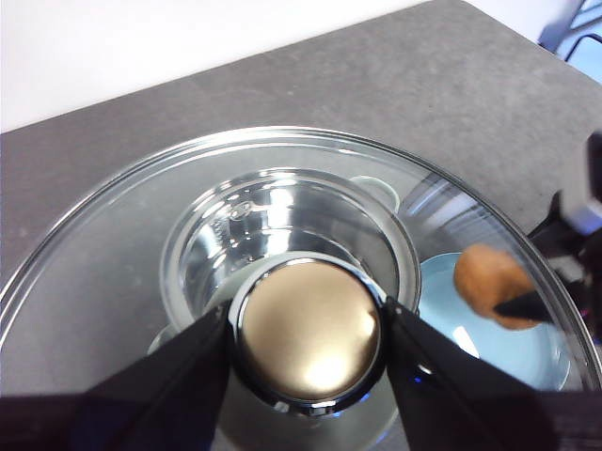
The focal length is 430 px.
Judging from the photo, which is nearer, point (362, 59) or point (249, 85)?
point (249, 85)

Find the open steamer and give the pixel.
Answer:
[292, 235]

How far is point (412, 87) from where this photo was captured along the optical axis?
798 millimetres

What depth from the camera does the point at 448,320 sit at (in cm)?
50.5

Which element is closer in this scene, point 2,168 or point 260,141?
point 260,141

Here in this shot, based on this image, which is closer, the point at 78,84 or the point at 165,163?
the point at 165,163

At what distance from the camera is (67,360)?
473mm

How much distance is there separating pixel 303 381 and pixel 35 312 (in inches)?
20.11

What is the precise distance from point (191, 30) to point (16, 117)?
0.309 meters

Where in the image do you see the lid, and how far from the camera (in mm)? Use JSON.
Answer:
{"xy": [113, 235], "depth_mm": 561}

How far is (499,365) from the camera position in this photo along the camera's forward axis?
0.490 meters

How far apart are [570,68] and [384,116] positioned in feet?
1.479

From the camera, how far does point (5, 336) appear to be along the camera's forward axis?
157mm

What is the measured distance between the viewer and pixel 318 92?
766mm

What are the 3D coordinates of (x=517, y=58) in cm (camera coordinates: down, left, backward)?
(-34.6, -43.4, -88.8)

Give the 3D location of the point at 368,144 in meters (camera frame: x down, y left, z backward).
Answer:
(-0.039, -0.029, -0.205)

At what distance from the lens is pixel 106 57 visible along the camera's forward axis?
67.8cm

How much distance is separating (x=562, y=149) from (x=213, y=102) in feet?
1.965

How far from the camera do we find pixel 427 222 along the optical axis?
20.3 centimetres
